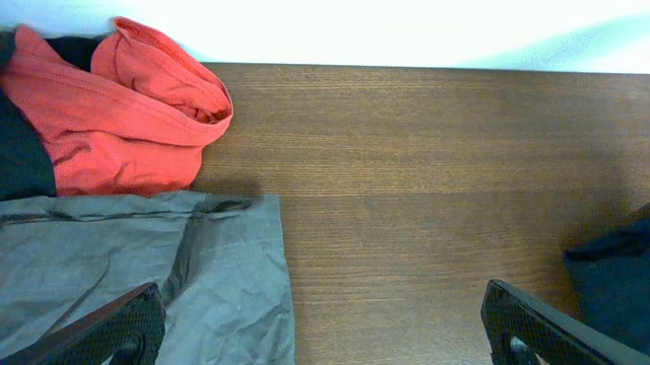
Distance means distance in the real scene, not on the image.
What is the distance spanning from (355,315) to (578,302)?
24.0 centimetres

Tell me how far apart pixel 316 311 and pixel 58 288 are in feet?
0.685

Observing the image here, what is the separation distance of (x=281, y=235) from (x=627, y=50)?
1.431ft

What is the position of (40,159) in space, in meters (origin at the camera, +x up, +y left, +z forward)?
(0.021, 0.246, 0.281)

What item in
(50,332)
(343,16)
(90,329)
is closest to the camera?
(90,329)

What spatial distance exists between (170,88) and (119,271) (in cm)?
16.8

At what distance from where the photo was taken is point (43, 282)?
247 millimetres

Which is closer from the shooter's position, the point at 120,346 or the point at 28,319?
the point at 120,346

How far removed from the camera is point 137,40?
0.962 feet

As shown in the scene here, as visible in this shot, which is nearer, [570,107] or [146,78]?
[146,78]

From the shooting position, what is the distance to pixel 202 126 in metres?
0.301

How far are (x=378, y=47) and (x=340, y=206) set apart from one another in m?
0.171

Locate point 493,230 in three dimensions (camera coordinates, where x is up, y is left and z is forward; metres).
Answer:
(-0.051, -0.179, 0.351)

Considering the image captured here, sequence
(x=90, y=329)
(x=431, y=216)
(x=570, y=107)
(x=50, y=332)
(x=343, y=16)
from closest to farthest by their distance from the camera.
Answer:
(x=90, y=329) < (x=50, y=332) < (x=343, y=16) < (x=431, y=216) < (x=570, y=107)

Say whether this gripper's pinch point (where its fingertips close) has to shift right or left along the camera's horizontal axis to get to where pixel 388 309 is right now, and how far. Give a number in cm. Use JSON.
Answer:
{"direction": "right", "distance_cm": 6.2}

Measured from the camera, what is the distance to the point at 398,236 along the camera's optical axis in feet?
1.106

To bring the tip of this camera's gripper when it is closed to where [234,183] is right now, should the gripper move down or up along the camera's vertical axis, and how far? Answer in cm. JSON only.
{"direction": "up", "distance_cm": 3.4}

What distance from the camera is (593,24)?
32.4 cm

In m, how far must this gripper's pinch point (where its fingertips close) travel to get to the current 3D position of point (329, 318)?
0.236

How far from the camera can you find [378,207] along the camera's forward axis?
1.119ft

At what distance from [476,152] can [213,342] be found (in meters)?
0.325

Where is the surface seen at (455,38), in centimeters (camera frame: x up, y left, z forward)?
(14.9, -13.3, 33.5)

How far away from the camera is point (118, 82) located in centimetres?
30.4

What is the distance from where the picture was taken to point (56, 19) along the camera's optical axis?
0.928 feet

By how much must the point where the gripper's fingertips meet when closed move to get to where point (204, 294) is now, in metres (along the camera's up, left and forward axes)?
(-0.055, 0.095, 0.166)

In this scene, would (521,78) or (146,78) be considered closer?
(146,78)

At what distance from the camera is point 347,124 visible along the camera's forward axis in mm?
356
